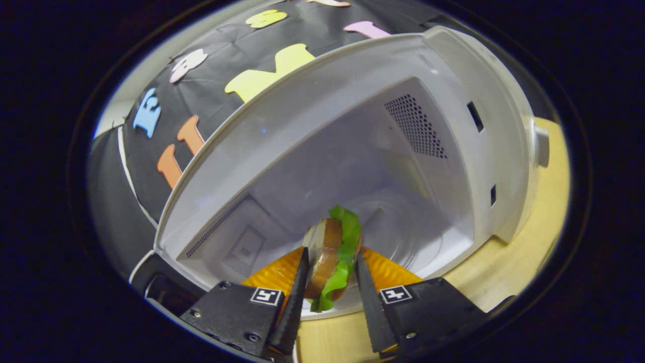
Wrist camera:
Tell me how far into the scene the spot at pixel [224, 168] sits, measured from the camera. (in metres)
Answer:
Roughly 0.068 metres
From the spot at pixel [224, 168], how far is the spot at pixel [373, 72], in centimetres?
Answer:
Roughly 8.5 centimetres
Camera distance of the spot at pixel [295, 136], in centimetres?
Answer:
Roughly 6.3 centimetres
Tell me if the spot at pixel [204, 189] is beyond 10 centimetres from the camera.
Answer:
No
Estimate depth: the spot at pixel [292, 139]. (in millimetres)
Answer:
Roughly 64 millimetres
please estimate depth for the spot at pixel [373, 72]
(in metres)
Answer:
Roughly 0.051 metres
